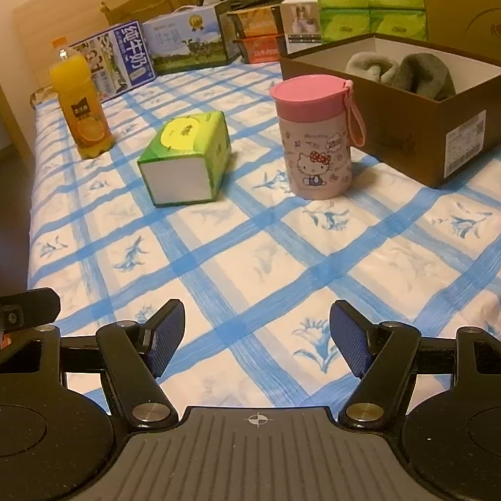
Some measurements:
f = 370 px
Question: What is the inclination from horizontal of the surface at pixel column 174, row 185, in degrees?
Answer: approx. 90 degrees

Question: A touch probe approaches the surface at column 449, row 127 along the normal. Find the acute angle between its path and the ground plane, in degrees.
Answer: approx. 1 degree

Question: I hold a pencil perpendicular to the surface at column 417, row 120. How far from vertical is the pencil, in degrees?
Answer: approx. 88 degrees

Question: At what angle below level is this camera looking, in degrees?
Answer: approx. 43 degrees

